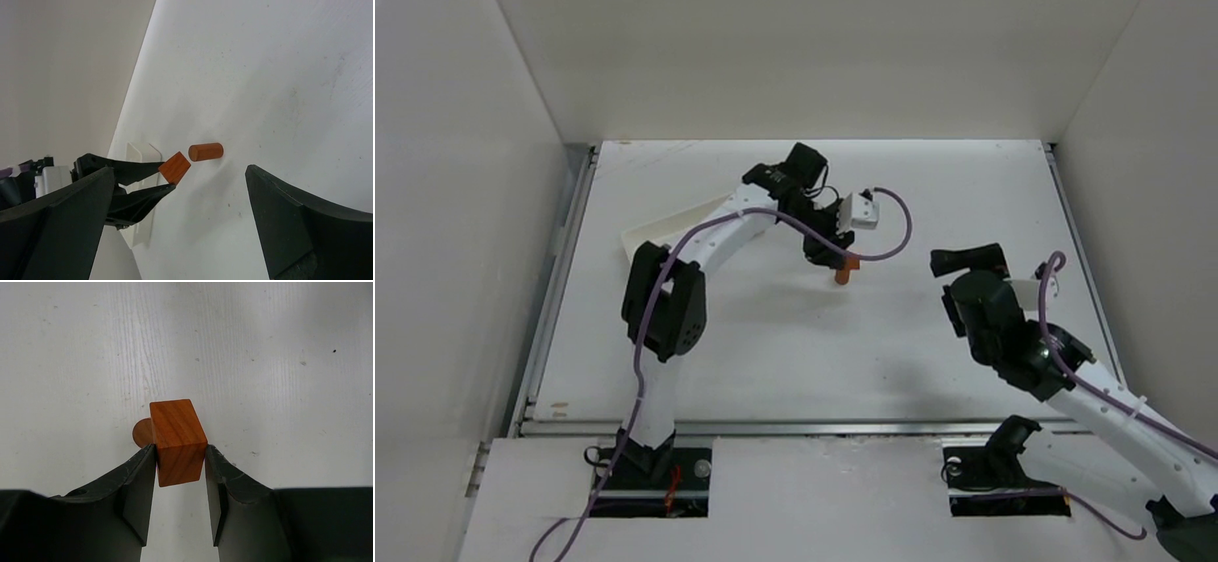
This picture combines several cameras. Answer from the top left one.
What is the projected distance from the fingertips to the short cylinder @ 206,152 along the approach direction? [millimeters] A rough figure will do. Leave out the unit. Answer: 157
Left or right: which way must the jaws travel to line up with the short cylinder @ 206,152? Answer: right
